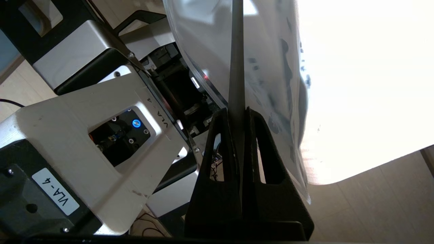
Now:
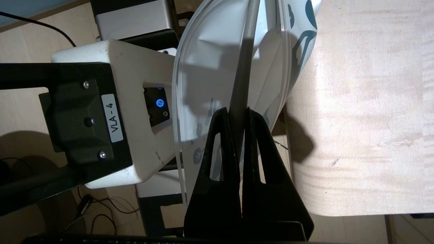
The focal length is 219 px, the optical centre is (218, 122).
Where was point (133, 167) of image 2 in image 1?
[105, 226]
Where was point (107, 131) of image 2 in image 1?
[56, 207]
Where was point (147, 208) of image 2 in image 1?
[167, 221]
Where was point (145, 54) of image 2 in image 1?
[80, 96]
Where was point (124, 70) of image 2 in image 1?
[53, 133]
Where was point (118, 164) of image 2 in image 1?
[85, 231]
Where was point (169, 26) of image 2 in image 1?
[107, 46]
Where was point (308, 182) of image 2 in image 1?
[300, 158]
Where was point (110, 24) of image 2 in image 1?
[51, 68]
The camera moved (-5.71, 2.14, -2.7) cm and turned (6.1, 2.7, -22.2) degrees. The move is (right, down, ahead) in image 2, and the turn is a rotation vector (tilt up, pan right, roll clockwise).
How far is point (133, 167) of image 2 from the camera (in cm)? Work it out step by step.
In image 1: (105, 226)
Lens distortion: small
With the camera's turn undone = (105, 226) rotated by (-6.1, -2.7, 22.2) degrees = (48, 201)
Shift in x = 48 − 133 = -85 px
Pixels from centre = 48 − 218 = -170 px
Depth = (focal length × move right − pixels from centre × move ahead) ÷ shift = (219 × (-5.71) − (-170) × (-2.7)) ÷ (-85) = (-1250.49 − 459) ÷ (-85) = -1709.49 ÷ (-85) = 20.1 cm
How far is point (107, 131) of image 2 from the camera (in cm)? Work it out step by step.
In image 1: (56, 207)
Lens distortion: small
With the camera's turn undone = (56, 207) rotated by (-6.1, -2.7, 22.2) degrees = (7, 162)
Shift in x = 7 − 107 = -100 px
Pixels from centre = 7 − 218 = -211 px
Depth = (focal length × move right − pixels from centre × move ahead) ÷ shift = (219 × (-5.71) − (-211) × (-2.7)) ÷ (-100) = (-1250.49 − 569.7) ÷ (-100) = -1820.19 ÷ (-100) = 18.2 cm
